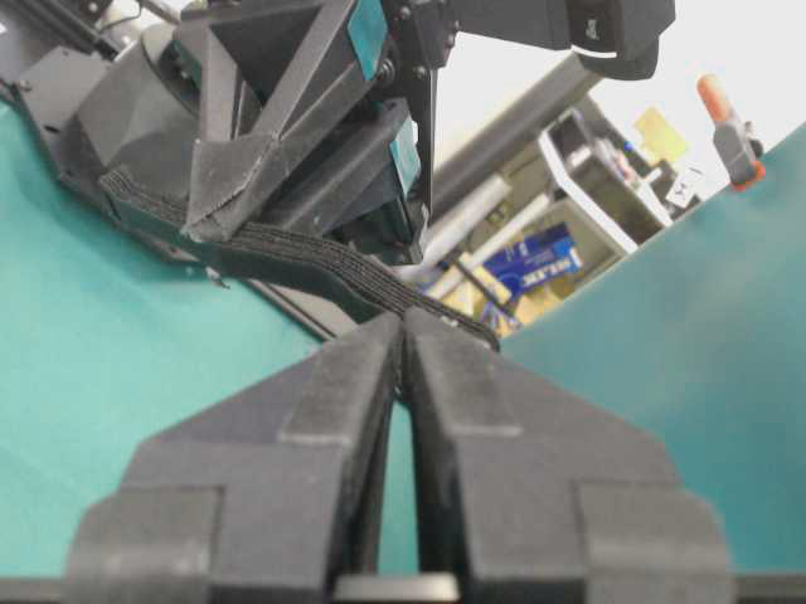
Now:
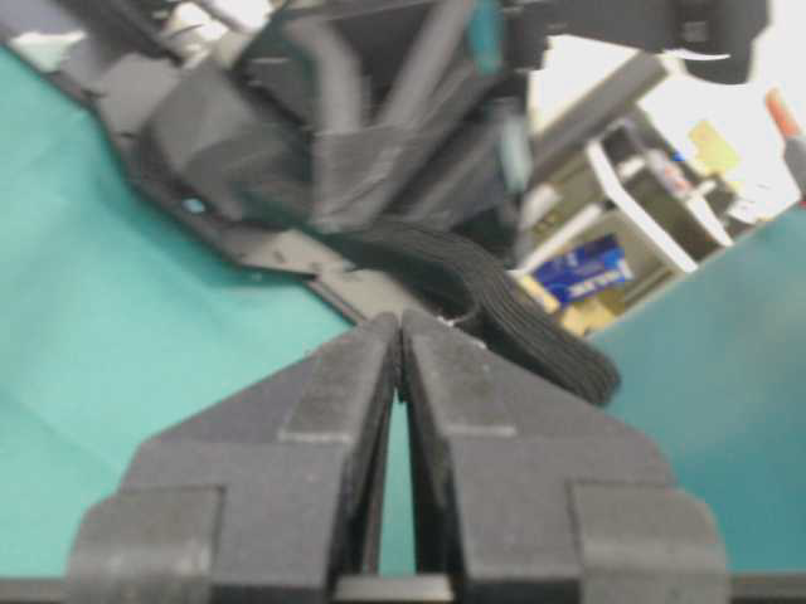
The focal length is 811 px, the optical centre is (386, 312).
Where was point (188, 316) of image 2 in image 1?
[117, 313]
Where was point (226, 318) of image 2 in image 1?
[157, 314]
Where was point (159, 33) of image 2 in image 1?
[94, 25]
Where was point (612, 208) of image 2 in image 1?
[562, 197]
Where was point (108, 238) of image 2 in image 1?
[33, 235]
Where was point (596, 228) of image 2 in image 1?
[546, 218]
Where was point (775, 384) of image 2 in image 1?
[706, 367]
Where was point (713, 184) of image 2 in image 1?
[660, 172]
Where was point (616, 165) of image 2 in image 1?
[565, 155]
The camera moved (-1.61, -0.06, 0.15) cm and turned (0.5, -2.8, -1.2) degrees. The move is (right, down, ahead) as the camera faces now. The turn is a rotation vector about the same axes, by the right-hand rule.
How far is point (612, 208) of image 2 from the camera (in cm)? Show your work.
Match in image 1: (562, 197)
Lens distortion: small
With the camera's turn undone = (562, 197) rotated by (-0.5, 2.8, 1.2) degrees = (606, 207)
Shift in x = 606 - 612 = -6 px, too small to triangulate
Depth by eye ≈ 233.1 cm
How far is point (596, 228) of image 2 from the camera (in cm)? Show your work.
Match in image 1: (546, 218)
Lens distortion: small
With the camera's turn undone = (546, 218) rotated by (-0.5, 2.8, 1.2) degrees = (589, 228)
Shift in x = 589 - 596 = -7 px, too small to triangulate
Depth by eye ≈ 278.7 cm
